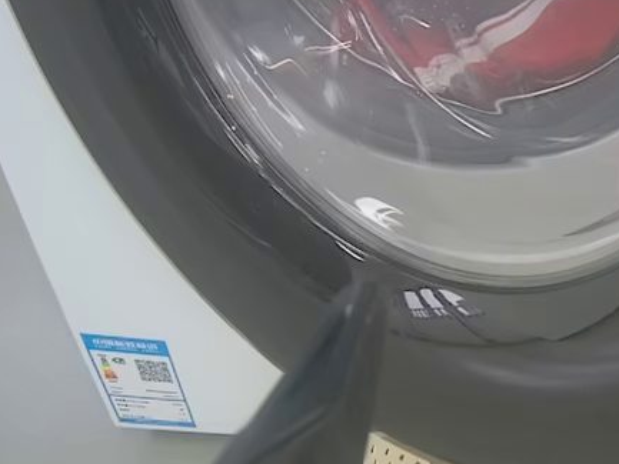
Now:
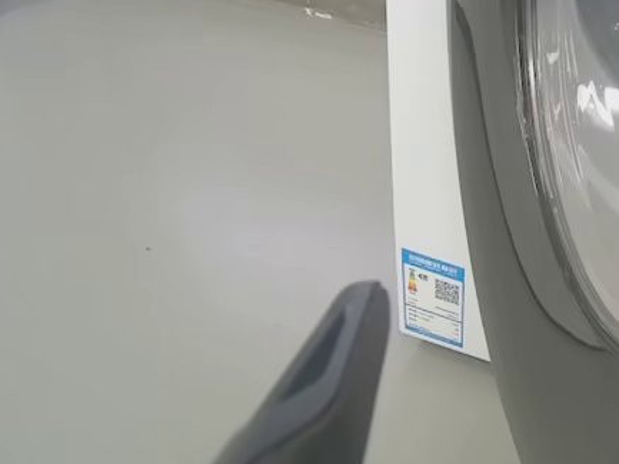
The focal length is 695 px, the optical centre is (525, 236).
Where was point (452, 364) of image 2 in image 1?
[196, 445]
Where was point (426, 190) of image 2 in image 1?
[87, 261]
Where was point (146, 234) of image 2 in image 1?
out of view
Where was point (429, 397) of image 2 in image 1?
out of view
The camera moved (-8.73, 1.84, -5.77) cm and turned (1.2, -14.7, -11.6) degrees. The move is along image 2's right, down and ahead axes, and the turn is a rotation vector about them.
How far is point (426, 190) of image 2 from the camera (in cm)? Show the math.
Same point in image 1: (87, 261)
Lens distortion: too large to triangulate
Depth by eye ≈ 58.9 cm
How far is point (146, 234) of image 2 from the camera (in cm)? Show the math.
Same point in image 1: out of view, so can't triangulate
Depth by eye ≈ 78.2 cm
